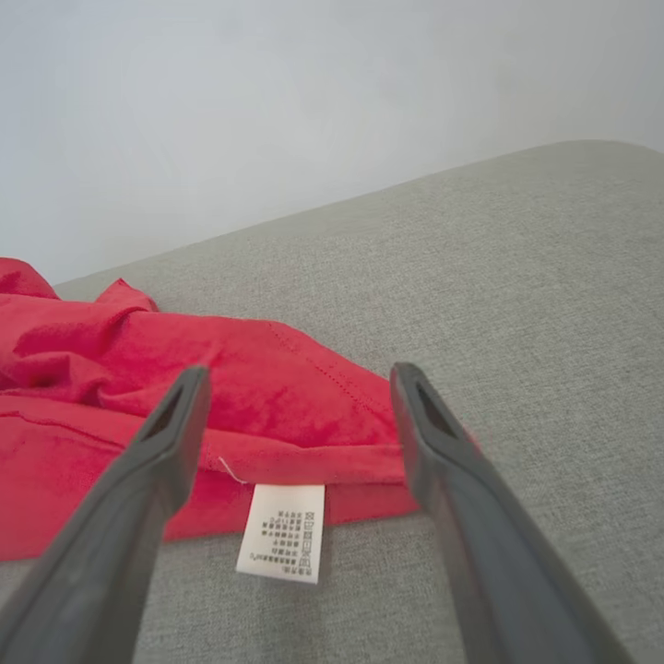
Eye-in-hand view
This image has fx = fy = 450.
Q1. Can you tell how far the care label is from the camera?
A1. 161mm.

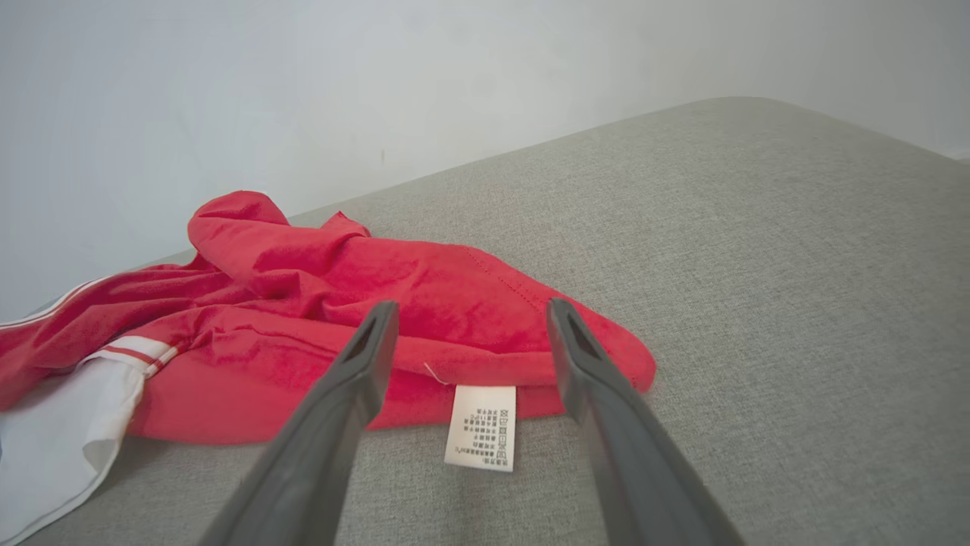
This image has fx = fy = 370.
Q2. Can you tell how far the small white care label is from the camera?
A2. 152mm.

